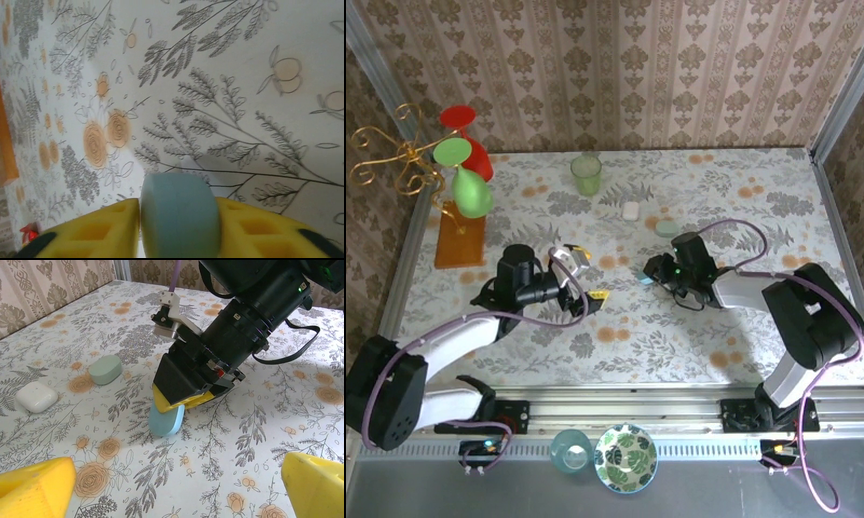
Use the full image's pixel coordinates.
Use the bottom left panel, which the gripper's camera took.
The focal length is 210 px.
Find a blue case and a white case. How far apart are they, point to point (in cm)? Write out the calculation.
Blue case: pixel (166, 419), depth ~ 26.3 cm
White case: pixel (36, 396), depth ~ 30.8 cm
Offset across the image ~ 19.6 cm
Depth offset = 30.8 - 26.3 = 4.5 cm
Total distance = sqrt(offset across the image**2 + depth offset**2) = sqrt(19.6**2 + 4.5**2) = 20.1 cm
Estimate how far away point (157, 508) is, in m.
0.216
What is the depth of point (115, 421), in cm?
29.8
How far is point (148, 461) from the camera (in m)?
0.254
